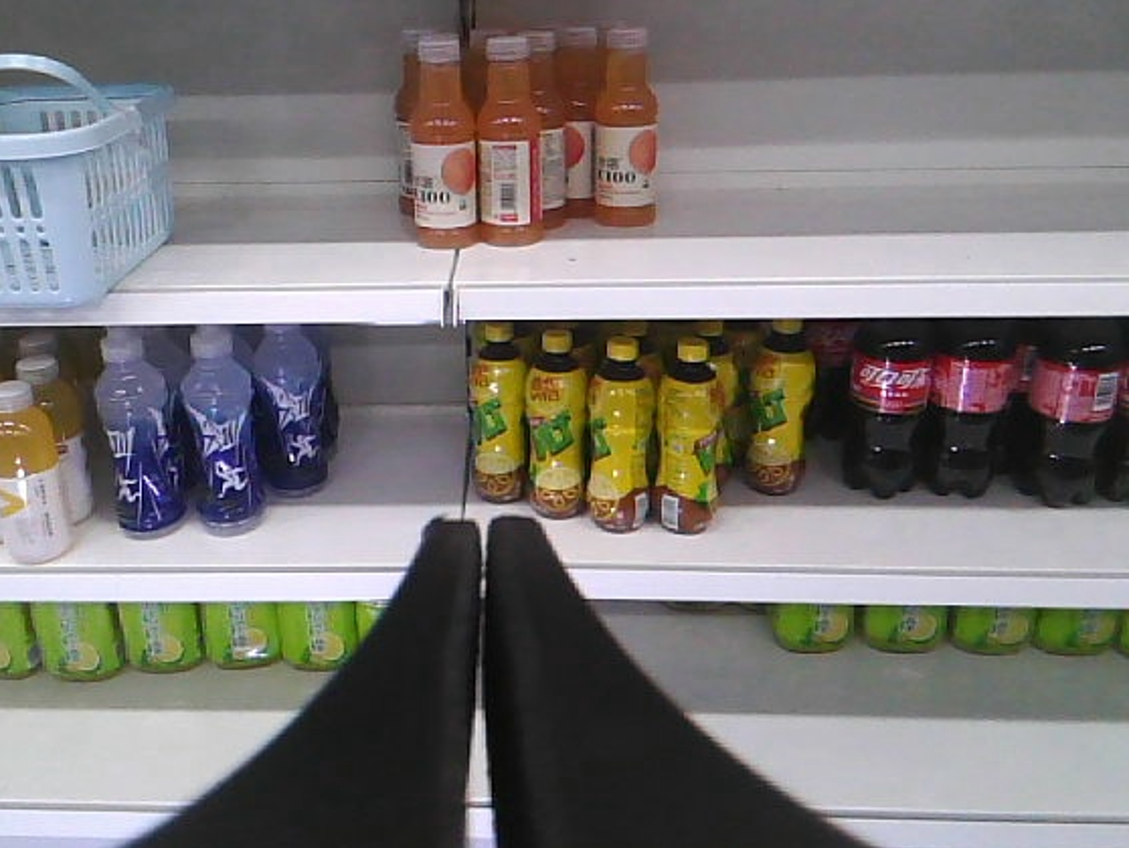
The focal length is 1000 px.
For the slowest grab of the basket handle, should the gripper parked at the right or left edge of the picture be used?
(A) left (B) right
(B) right
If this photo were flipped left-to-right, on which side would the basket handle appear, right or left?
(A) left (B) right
(B) right
